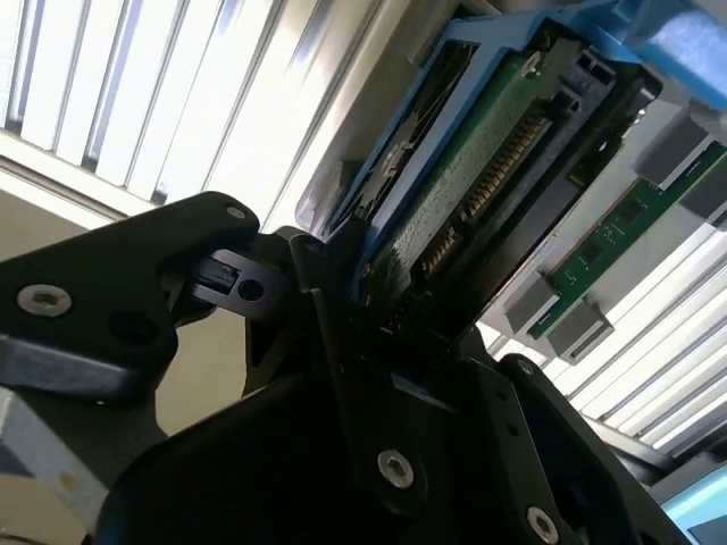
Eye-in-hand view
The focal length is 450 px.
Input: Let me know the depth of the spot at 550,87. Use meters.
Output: 0.09 m.
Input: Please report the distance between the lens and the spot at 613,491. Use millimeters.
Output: 86 mm.
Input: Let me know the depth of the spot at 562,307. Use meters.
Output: 0.26 m.
